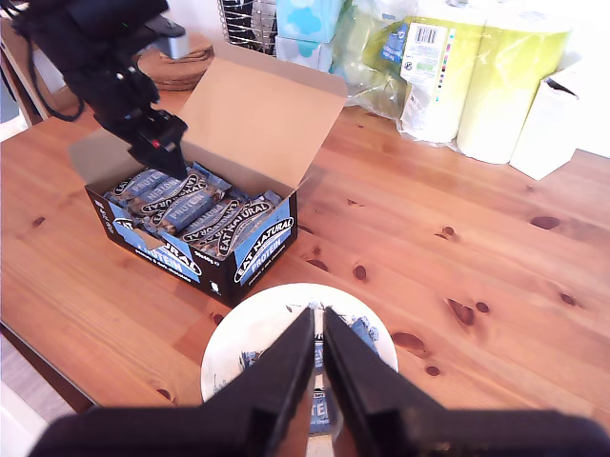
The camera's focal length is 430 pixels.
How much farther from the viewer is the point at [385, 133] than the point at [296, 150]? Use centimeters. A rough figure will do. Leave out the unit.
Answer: 24
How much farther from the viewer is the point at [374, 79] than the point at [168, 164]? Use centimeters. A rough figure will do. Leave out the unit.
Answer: 33
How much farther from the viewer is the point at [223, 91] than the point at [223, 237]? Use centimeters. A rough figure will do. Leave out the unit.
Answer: 12
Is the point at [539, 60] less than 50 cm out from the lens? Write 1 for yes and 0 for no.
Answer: 0
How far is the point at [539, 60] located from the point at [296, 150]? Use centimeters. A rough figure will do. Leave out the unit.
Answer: 36
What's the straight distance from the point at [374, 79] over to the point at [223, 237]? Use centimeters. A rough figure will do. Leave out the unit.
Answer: 45
